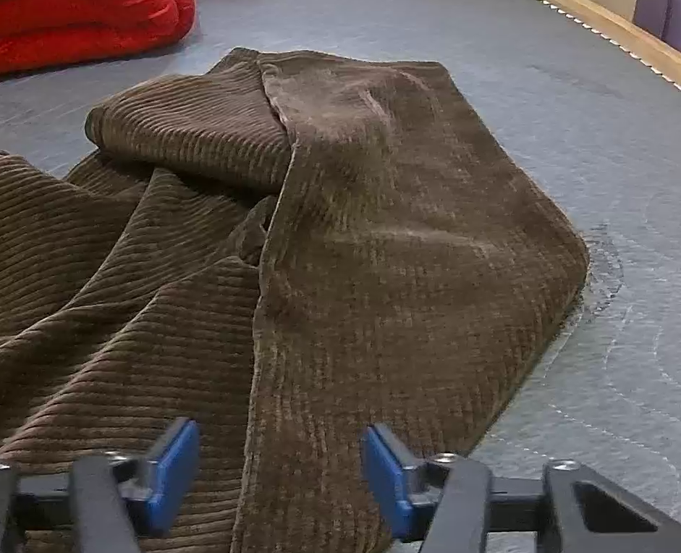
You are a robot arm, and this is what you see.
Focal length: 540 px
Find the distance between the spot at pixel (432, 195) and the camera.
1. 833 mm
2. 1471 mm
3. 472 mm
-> 3. 472 mm
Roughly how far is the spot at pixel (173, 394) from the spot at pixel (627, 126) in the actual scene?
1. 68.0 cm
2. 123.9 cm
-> 1. 68.0 cm
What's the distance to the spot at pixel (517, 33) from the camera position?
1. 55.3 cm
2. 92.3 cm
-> 2. 92.3 cm
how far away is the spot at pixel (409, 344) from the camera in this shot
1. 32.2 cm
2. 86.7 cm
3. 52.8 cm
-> 1. 32.2 cm
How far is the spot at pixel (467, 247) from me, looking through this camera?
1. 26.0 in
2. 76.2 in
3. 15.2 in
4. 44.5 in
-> 3. 15.2 in
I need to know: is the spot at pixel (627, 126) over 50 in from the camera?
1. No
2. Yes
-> 1. No
